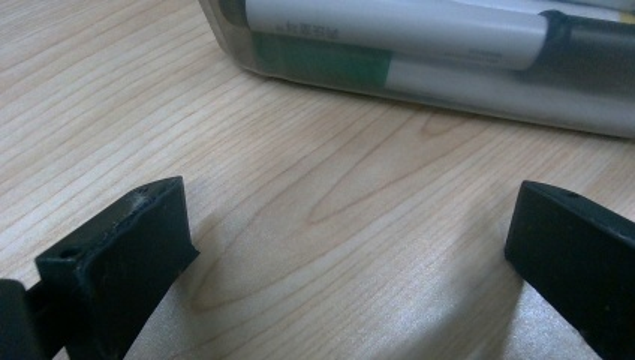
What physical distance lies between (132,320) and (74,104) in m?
0.095

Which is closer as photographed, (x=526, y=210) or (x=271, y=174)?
(x=526, y=210)

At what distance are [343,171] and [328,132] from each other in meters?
0.016

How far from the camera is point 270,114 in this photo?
0.119m

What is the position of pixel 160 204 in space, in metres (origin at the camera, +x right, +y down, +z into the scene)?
(-0.035, 0.005, 0.072)

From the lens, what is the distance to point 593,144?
116mm

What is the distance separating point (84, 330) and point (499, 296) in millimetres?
102

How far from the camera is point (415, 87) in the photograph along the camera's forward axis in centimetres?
10.7

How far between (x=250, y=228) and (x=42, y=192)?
7.0cm

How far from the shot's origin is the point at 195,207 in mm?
104

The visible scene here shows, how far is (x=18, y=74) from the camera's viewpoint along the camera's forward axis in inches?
4.91

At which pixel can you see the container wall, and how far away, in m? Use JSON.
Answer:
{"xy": [315, 74], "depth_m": 0.112}

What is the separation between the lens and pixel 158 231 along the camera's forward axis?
0.235 ft

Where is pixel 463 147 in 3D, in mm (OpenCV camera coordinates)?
(52, -12, 115)

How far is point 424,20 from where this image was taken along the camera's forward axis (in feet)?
0.286

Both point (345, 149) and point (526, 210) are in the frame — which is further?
point (345, 149)

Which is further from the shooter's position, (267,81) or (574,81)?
(267,81)

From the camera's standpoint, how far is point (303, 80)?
11.7cm
